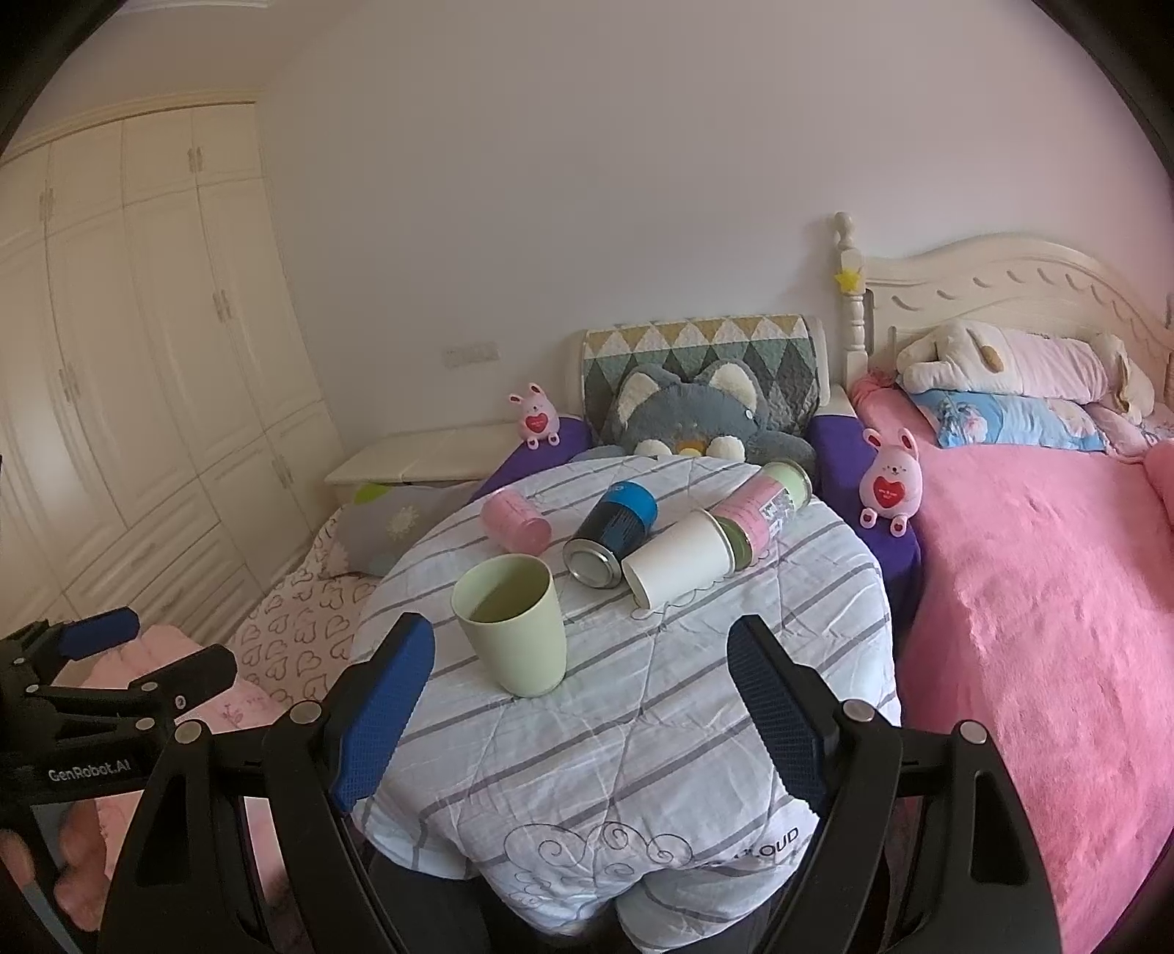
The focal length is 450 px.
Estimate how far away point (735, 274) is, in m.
1.17
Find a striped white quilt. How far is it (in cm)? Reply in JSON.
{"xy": [633, 787], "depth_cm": 26.3}
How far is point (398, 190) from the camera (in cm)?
132.2
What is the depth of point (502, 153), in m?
1.16
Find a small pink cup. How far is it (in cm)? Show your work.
Location: (515, 525)
Edge pixels: (487, 497), (542, 552)
Size in pixels = √((542 − 487)² + (552 − 497)²) = 78 px
Actual size ≈ 9.2 cm
Distance = focal length × actual size / size in pixels = 450 × 9.2 / 78 = 53.1 cm
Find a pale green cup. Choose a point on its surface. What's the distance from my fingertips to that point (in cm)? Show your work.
Where the fingertips would meet: at (583, 627), depth ≈ 12.9 cm
Pale green cup: at (503, 584), depth ≈ 36.7 cm
Ahead = object depth − fingertip depth = 36.7 − 12.9 = 23.8 cm
Right of the fingertips ≈ -6.4 cm
Down from the fingertips ≈ 3.1 cm
Distance = √(ahead² + right² + down²) = √(23.8² + (-6.4)² + 3.1²) = 24.8 cm
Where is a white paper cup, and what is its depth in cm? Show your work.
Location: (687, 558)
Edge pixels: (659, 534), (693, 589)
Size in pixels = √((693 − 659)² + (589 − 534)²) = 65 px
Actual size ≈ 6.1 cm
Distance = focal length × actual size / size in pixels = 450 × 6.1 / 65 = 42.2 cm
